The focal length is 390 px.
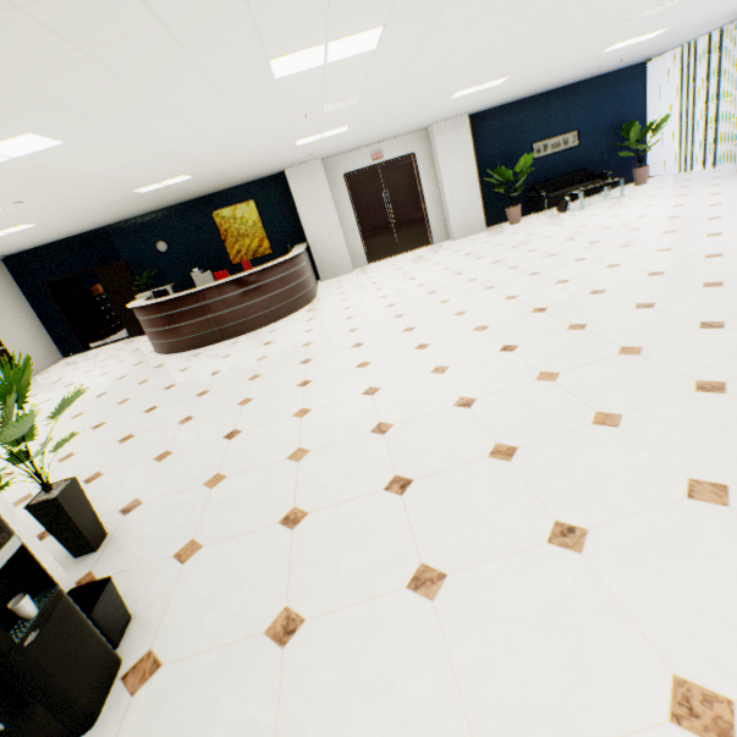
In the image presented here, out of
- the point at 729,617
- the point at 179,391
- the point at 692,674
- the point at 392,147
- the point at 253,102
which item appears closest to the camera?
the point at 692,674

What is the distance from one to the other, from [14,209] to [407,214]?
8714mm

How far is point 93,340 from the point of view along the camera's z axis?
42.0ft

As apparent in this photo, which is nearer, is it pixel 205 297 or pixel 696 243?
pixel 696 243

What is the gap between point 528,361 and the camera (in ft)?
12.2

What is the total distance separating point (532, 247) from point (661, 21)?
379 centimetres

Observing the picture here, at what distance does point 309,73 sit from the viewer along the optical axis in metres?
3.71

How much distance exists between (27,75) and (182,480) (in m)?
3.04

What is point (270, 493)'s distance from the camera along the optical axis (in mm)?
3006

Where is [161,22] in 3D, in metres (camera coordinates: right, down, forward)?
(-1.18, -1.97, 2.19)

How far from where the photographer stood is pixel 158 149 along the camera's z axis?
4.72m

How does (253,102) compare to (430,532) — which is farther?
(253,102)

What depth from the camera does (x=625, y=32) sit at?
20.0 ft

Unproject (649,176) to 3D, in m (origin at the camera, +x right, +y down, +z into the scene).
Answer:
(8.41, -5.75, 11.57)

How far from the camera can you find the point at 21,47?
6.67 feet

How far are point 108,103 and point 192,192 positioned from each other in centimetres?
678

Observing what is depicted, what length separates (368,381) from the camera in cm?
429

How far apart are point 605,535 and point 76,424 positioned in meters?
6.64

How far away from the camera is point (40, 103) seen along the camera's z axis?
2696 millimetres

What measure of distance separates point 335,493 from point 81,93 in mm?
3354

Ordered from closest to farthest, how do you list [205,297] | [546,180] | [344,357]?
[344,357] → [205,297] → [546,180]

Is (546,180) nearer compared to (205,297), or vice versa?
(205,297)

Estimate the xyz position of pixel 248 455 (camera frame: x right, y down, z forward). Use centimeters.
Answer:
(-110, 79, 360)
